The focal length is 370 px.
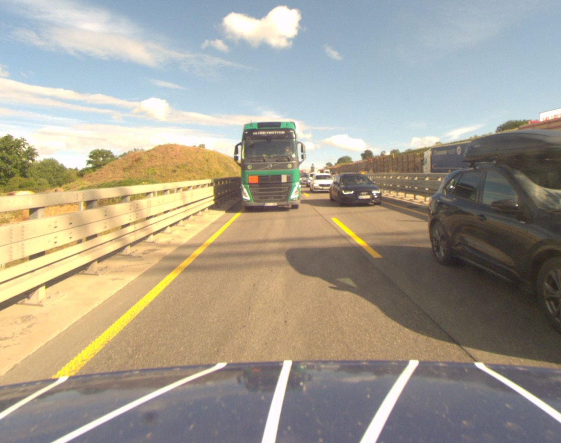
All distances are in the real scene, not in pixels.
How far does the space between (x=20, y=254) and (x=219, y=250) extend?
475cm

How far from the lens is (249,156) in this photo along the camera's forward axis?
16289mm

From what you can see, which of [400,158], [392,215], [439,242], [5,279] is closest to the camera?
[5,279]

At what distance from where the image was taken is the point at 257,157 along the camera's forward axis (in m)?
15.9

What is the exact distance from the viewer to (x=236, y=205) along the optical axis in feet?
63.6

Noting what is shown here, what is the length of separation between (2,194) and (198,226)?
6748 cm

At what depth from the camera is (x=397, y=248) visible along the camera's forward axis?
26.3 ft

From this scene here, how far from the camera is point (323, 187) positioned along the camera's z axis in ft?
91.3

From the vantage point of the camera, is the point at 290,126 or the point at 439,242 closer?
the point at 439,242

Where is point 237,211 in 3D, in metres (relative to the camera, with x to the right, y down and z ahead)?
(-1.90, -0.50, 16.95)

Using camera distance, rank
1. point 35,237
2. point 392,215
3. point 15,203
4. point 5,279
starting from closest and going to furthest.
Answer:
point 5,279, point 35,237, point 392,215, point 15,203

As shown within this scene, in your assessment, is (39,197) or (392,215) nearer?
(392,215)

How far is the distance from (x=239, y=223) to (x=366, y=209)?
592cm

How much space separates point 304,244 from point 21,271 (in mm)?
5734

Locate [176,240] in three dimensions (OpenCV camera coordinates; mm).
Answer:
(-2610, 460, 9637)

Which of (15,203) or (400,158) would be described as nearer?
(15,203)

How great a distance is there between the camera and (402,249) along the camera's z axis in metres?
7.94

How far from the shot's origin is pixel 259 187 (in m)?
14.9

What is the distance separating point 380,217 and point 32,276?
35.9ft

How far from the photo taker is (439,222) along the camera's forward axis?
19.5 feet

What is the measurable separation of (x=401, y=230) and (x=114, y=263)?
7105mm

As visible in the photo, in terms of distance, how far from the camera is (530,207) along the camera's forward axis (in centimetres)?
554

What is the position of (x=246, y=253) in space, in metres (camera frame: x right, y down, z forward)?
(-0.69, 0.67, 8.19)
